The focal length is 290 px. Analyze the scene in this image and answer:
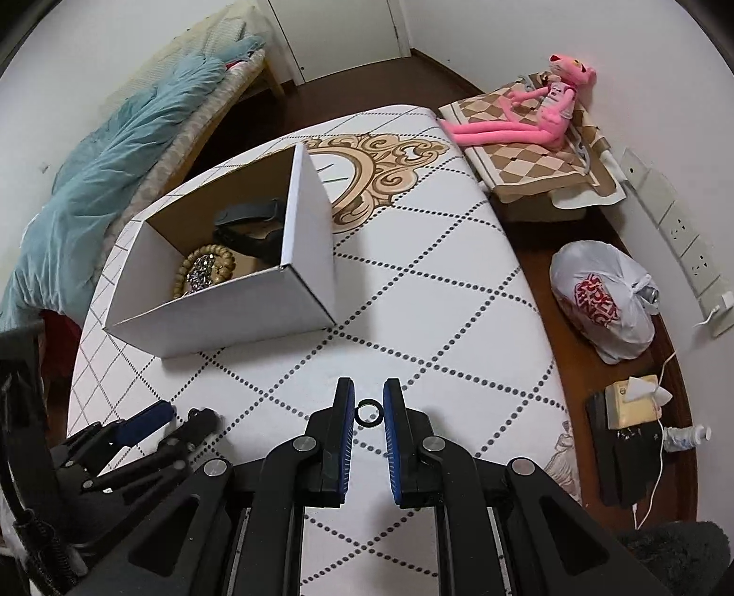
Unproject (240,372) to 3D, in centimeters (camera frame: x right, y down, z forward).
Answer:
(-9.1, 5.2, 19.2)

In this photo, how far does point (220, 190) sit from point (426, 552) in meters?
0.296

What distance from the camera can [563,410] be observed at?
0.433 ft

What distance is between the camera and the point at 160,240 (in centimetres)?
23.7

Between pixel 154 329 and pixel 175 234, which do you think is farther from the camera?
pixel 175 234

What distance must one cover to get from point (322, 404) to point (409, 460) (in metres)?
0.107

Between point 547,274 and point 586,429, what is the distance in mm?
381

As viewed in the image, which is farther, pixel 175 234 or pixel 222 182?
pixel 175 234

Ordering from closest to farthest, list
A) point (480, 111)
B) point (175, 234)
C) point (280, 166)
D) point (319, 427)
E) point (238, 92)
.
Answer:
point (319, 427) < point (280, 166) < point (175, 234) < point (480, 111) < point (238, 92)

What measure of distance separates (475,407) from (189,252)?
29.8cm

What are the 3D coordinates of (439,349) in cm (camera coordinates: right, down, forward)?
(4.3, 3.0, 16.7)

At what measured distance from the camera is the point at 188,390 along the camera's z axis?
7.67 inches

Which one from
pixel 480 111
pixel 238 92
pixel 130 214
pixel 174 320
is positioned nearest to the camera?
pixel 174 320

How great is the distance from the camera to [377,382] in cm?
16.6

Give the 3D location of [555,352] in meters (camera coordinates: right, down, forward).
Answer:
(0.413, 0.115, 0.535)

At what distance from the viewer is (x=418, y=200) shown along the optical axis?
0.230 m

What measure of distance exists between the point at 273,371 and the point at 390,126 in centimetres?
29.6

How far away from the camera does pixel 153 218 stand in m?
0.220

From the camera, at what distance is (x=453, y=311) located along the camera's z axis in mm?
176

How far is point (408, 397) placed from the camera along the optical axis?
0.158m

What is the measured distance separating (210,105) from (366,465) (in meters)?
1.193

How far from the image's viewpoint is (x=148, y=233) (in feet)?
0.725

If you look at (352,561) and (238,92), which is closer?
(352,561)
